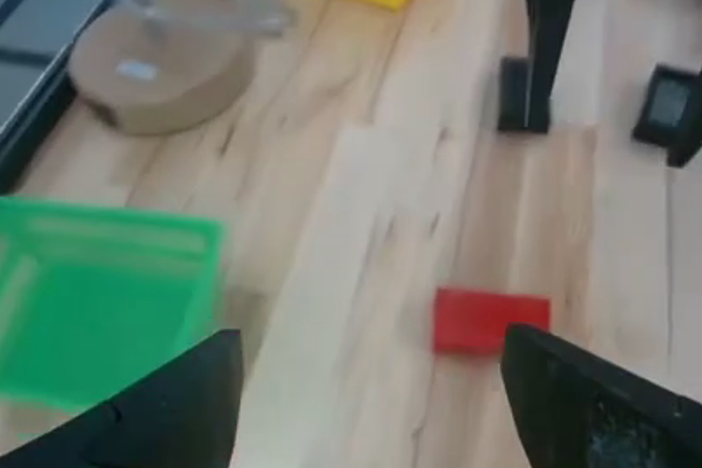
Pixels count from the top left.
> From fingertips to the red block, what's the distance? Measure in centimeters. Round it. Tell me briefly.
21 cm.
